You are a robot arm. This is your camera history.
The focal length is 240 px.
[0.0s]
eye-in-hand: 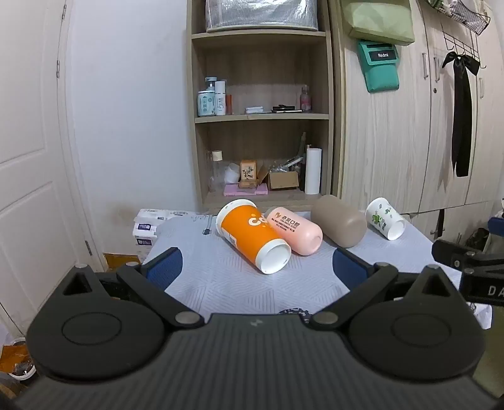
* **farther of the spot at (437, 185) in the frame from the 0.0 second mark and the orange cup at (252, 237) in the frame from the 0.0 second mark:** spot at (437, 185) in the frame from the 0.0 second mark
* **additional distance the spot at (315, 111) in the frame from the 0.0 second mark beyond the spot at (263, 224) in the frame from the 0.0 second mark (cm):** 51.5
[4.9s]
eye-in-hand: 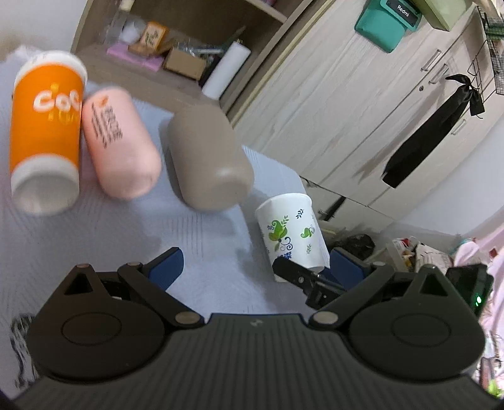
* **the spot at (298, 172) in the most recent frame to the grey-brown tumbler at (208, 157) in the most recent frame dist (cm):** 58.2
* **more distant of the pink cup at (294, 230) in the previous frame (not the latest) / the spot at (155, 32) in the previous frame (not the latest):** spot at (155, 32) in the previous frame (not the latest)
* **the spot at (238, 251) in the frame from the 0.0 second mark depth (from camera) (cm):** 42.4
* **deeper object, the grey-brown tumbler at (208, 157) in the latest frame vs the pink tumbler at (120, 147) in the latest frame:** grey-brown tumbler
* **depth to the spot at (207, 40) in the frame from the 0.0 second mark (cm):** 68.6
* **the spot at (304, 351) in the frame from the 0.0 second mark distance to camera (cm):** 4.8
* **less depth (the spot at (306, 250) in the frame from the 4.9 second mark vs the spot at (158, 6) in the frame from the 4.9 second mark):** spot at (306, 250) in the frame from the 4.9 second mark
